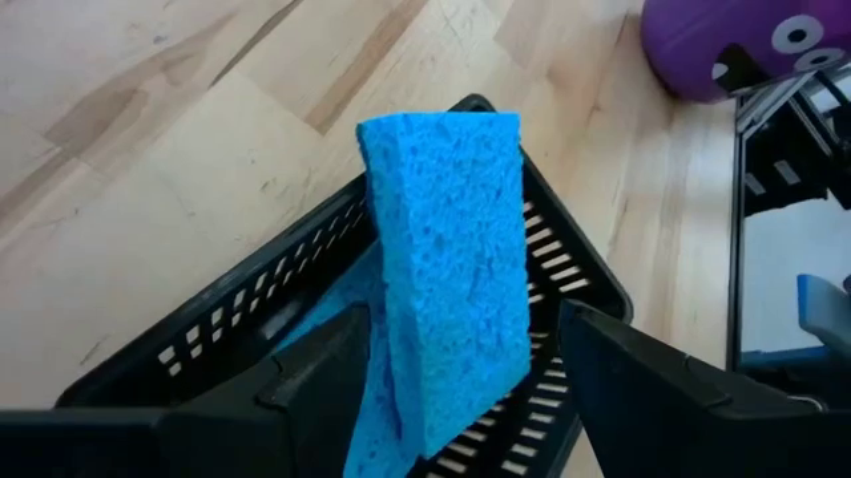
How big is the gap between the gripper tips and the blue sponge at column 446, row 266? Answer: 1.8 cm.
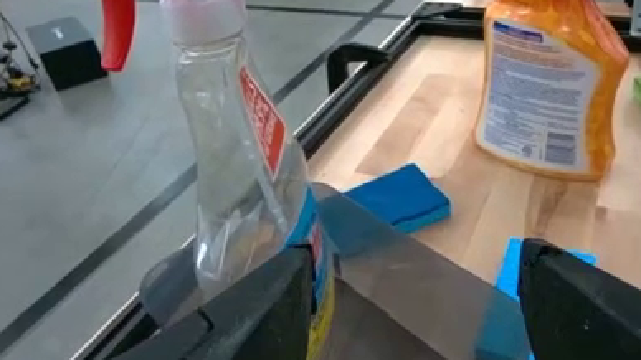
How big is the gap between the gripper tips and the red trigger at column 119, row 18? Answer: 16.2 cm.
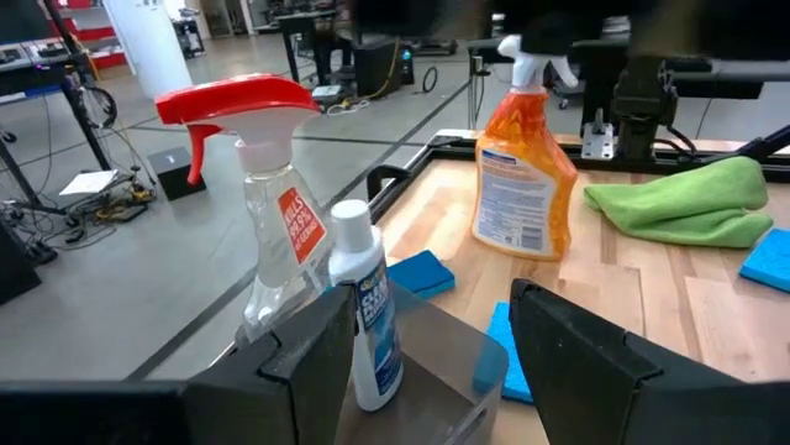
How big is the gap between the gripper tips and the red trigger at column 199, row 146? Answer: 20.5 cm.
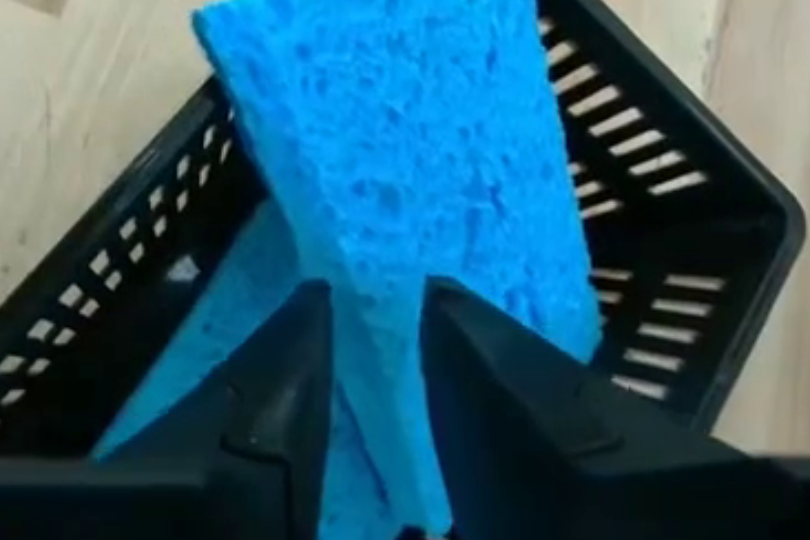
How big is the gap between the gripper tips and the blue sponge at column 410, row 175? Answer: 2.1 cm.
